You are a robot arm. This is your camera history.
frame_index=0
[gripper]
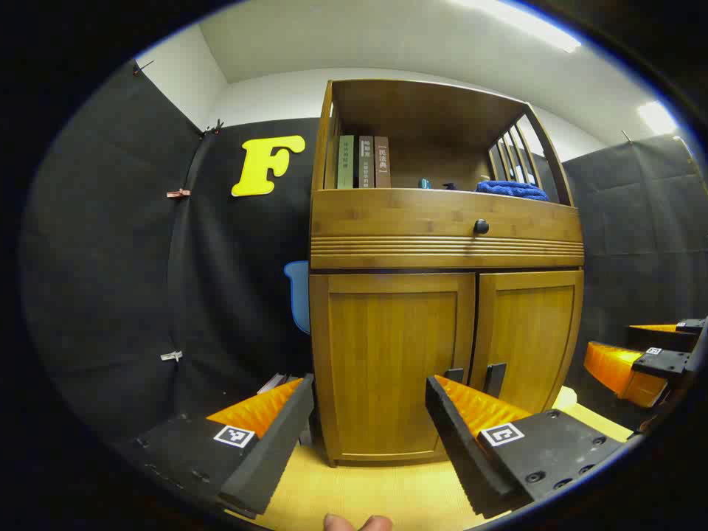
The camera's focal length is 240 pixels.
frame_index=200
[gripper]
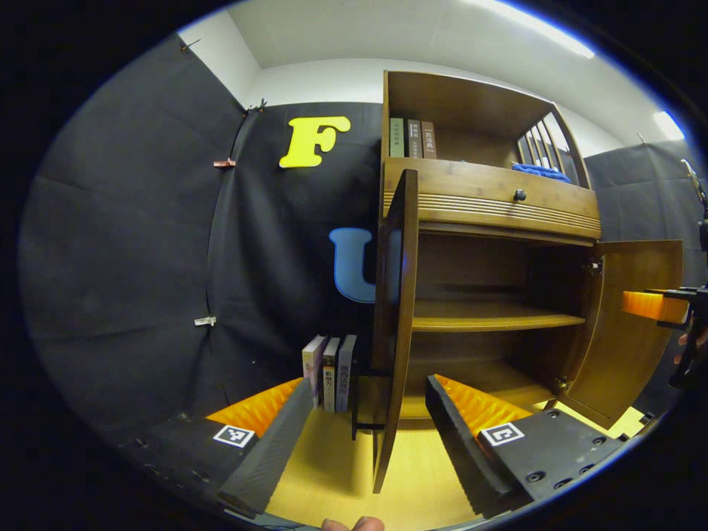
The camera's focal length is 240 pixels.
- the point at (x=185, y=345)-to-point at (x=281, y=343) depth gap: 25 centimeters
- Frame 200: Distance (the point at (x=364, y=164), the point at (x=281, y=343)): 88 centimeters
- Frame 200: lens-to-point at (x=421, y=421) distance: 47 centimeters
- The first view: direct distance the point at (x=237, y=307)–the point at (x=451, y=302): 73 centimeters
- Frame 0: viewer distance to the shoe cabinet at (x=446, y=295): 37 centimeters
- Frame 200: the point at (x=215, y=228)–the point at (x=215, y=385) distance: 72 centimeters
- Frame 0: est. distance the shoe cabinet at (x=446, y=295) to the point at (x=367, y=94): 65 centimeters
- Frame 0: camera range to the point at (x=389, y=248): 38 centimeters
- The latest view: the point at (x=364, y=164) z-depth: 86 centimeters
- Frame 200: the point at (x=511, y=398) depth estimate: 45 centimeters
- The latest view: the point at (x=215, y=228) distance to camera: 79 centimeters
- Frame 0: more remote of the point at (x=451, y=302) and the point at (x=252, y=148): the point at (x=252, y=148)
